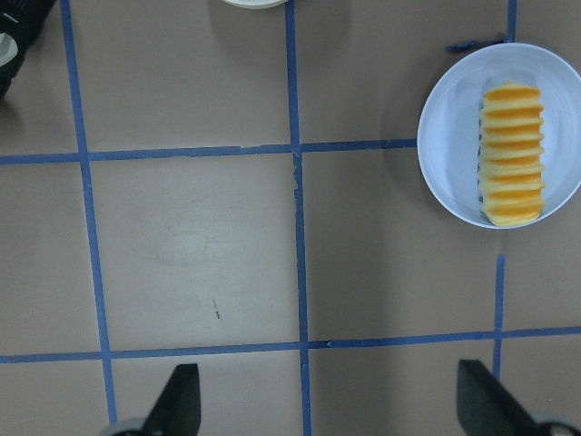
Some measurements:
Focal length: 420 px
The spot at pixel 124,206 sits 48.4 centimetres from the camera.
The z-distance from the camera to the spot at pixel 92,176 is 47.8 centimetres.
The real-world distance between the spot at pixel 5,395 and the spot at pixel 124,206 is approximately 28.5 centimetres.
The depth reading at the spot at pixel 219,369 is 51.9 centimetres.
